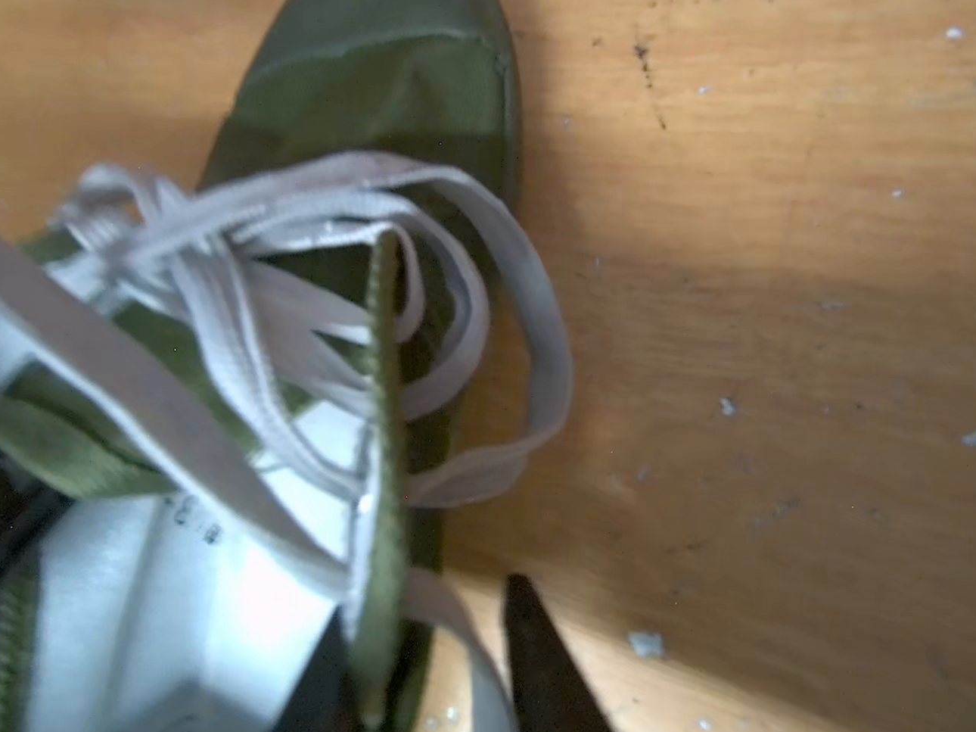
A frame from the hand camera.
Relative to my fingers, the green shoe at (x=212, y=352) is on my left.
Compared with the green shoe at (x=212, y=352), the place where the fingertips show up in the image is lower.
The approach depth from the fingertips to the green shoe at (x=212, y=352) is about 1.8 centimeters.
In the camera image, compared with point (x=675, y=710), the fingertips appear higher.
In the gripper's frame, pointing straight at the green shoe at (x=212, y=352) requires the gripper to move up.
